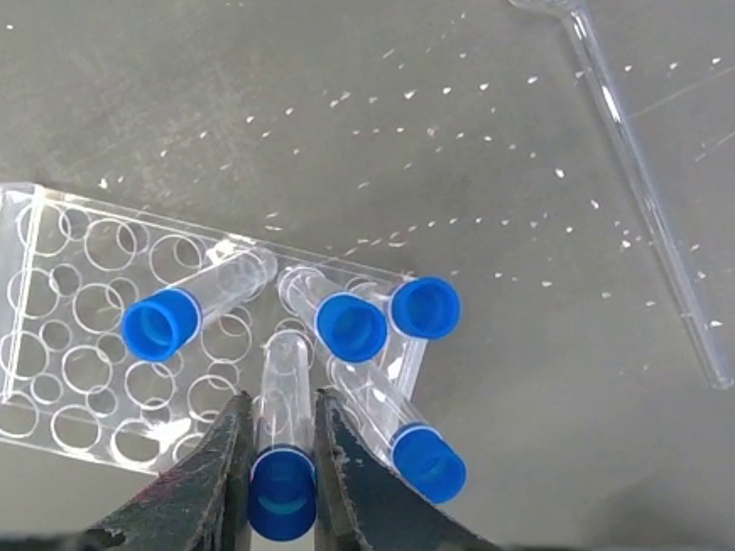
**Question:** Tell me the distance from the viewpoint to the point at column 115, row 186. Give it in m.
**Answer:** Maybe 0.211 meters.

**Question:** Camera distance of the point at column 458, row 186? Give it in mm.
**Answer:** Around 222 millimeters.

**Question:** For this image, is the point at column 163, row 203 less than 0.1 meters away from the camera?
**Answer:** No.

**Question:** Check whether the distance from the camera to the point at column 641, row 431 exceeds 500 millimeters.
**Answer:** No.

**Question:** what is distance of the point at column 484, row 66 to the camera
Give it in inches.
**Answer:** Maybe 8.6 inches.

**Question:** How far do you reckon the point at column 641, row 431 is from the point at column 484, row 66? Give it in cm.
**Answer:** It's about 13.8 centimeters.

